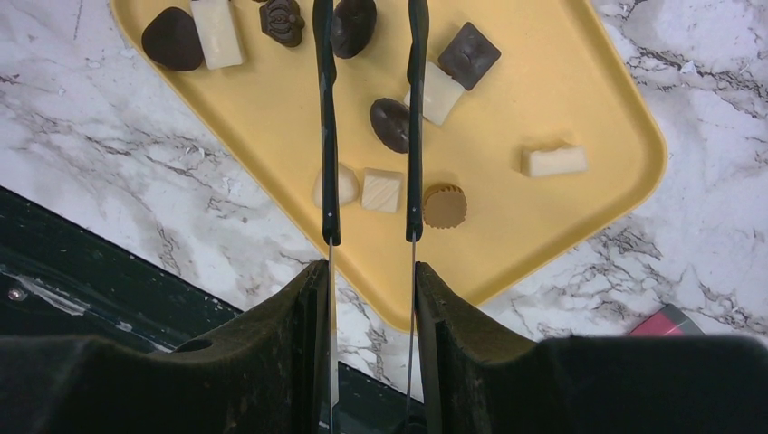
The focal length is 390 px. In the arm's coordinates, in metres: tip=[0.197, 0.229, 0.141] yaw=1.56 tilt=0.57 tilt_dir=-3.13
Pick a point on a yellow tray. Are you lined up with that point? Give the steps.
Yellow tray: at (555, 94)
Spot straight below the gripper: (381, 196)
Error right in the image ≈ 0.109 m
Error up in the image ≈ 0.063 m
Image right, in the arm's axes = (cos(yaw), sin(yaw)) = (cos(1.56), sin(1.56)) = (0.011, 1.000)
Image up, in the arm's axes = (-sin(yaw), cos(yaw)) = (-1.000, 0.011)
Move = error right * image right + error up * image up = 0.109 * (0.011, 1.000) + 0.063 * (-1.000, 0.011) = (-0.062, 0.110) m
Goal = tip + move = (0.197, 0.229) + (-0.062, 0.110) = (0.135, 0.339) m
Length of the move = sqrt((-0.062)^2 + 0.110^2) = 0.126 m
Lined up (within 0.02 m)? 0.126 >= 0.02, so no
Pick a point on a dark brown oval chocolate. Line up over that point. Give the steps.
Dark brown oval chocolate: at (390, 113)
Spot straight below the gripper: (381, 196)
Error right in the image ≈ 0.006 m
Error up in the image ≈ 0.053 m
Image right, in the arm's axes = (cos(yaw), sin(yaw)) = (cos(1.56), sin(1.56)) = (0.011, 1.000)
Image up, in the arm's axes = (-sin(yaw), cos(yaw)) = (-1.000, 0.011)
Move = error right * image right + error up * image up = 0.006 * (0.011, 1.000) + 0.053 * (-1.000, 0.011) = (-0.053, 0.007) m
Goal = tip + move = (0.197, 0.229) + (-0.053, 0.007) = (0.144, 0.236) m
Length of the move = sqrt((-0.053)^2 + 0.007^2) = 0.053 m
Lined up before moving (within 0.02 m)? 0.053 >= 0.02, so no
